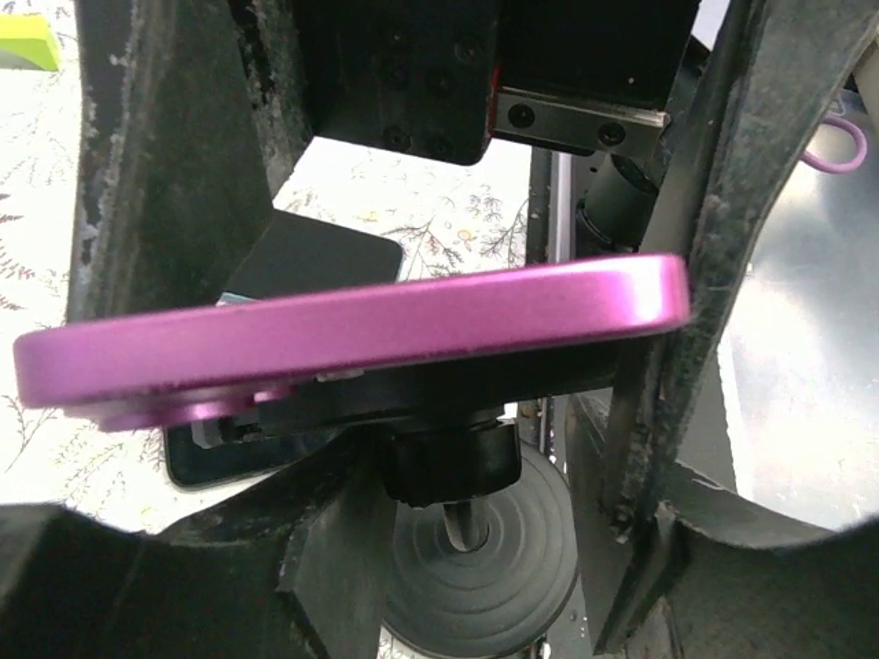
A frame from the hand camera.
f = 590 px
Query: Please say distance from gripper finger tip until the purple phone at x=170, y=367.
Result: Approximately 10.1 cm.
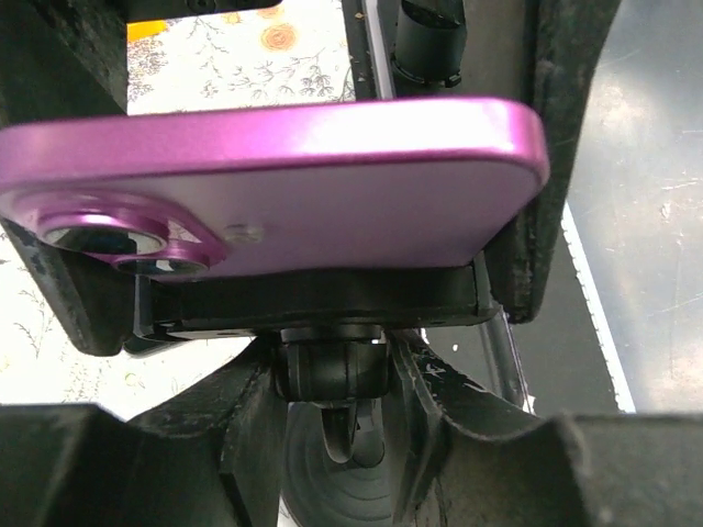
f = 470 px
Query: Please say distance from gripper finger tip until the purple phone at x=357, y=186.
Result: Approximately 9.7 cm.
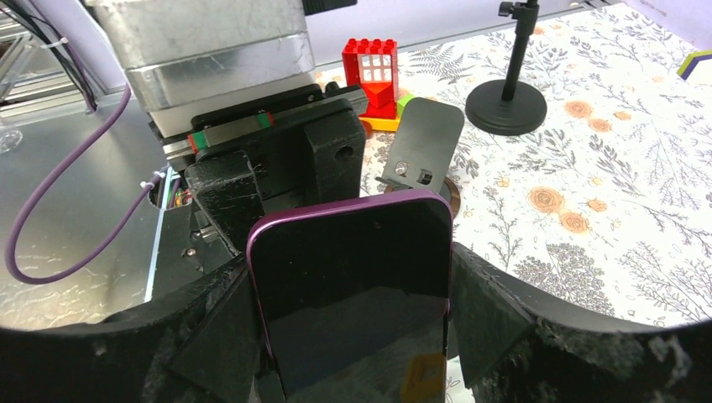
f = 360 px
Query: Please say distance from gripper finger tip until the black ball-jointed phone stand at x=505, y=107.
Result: Approximately 44.6 cm.
